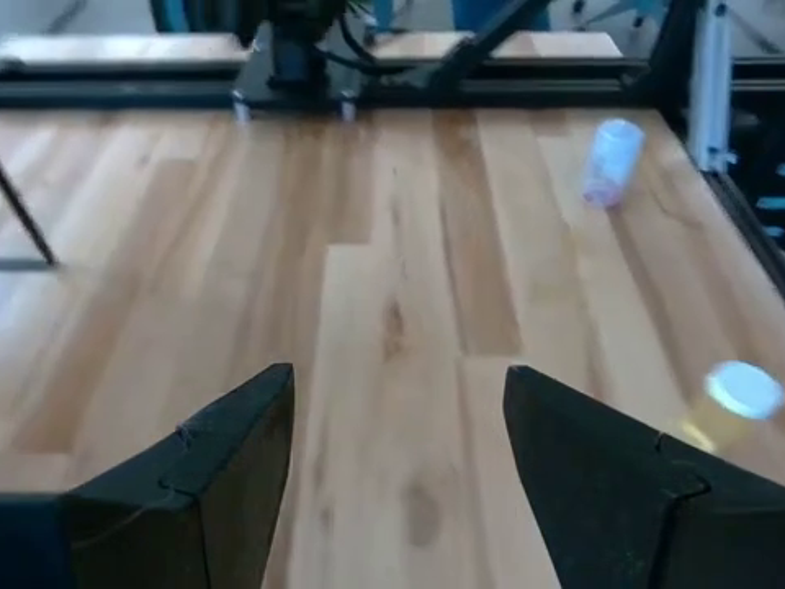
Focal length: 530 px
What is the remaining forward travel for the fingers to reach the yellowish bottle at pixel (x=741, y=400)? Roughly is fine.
Roughly 115 millimeters.

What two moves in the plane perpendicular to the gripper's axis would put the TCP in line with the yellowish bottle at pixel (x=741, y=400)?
The sideways and vertical offset from the gripper's axis to the yellowish bottle at pixel (x=741, y=400) is 165 millimeters right and 71 millimeters down.

